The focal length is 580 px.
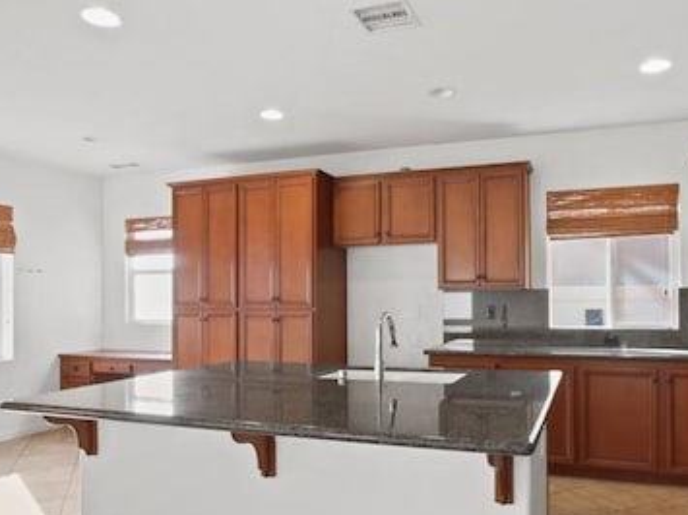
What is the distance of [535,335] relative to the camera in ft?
14.7

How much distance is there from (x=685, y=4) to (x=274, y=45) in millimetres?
2006

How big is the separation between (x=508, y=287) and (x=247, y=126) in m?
2.38

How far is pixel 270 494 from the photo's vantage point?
2.23m

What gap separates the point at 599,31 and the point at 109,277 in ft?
17.9

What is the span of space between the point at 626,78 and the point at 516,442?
9.13 ft

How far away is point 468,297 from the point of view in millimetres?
4751

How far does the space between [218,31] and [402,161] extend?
2.39 meters

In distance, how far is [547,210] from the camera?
4556mm

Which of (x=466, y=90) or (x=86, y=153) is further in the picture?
(x=86, y=153)

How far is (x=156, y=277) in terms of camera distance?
631 cm

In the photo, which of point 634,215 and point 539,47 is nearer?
point 539,47

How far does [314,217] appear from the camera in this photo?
4.78 metres

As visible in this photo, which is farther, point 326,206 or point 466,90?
point 326,206

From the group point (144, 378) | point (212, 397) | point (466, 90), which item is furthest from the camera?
point (466, 90)

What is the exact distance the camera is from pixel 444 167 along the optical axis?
190 inches

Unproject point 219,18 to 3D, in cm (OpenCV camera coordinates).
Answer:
(-57, -113, 286)

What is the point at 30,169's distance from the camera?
19.5 ft

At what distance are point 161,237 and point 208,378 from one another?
11.9ft

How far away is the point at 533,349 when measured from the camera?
409cm

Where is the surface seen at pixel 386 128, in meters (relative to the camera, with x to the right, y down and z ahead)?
(0.35, -1.01, 4.57)

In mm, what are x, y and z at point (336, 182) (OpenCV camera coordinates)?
(-44, -638, 5055)

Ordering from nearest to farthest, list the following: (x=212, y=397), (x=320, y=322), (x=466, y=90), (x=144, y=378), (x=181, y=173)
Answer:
(x=212, y=397) → (x=144, y=378) → (x=466, y=90) → (x=320, y=322) → (x=181, y=173)
